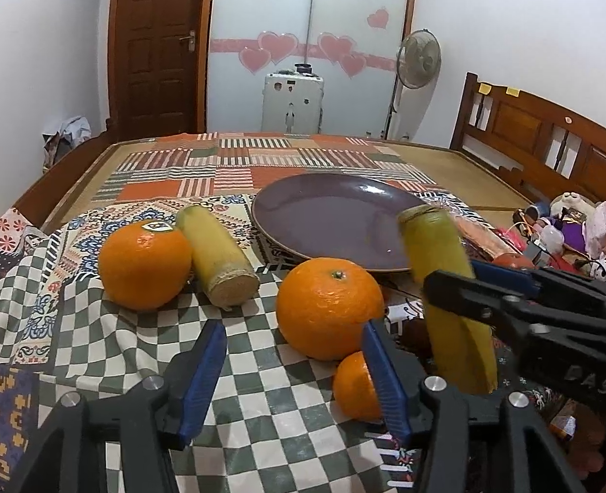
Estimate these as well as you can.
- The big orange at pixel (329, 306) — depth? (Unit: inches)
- 5.9 in.
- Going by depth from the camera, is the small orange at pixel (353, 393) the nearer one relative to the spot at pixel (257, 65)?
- Yes.
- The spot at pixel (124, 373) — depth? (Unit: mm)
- 138 mm.
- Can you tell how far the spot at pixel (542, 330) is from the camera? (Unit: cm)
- 7.7 cm.
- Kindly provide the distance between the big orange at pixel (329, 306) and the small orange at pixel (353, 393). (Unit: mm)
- 46 mm.
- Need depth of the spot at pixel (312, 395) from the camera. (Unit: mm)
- 149 mm.
